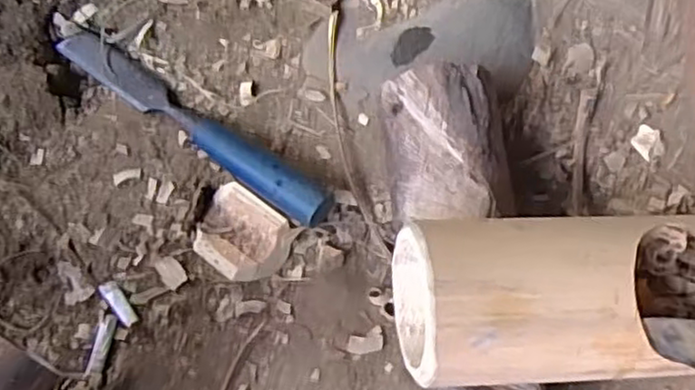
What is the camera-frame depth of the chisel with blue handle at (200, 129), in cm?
44.1
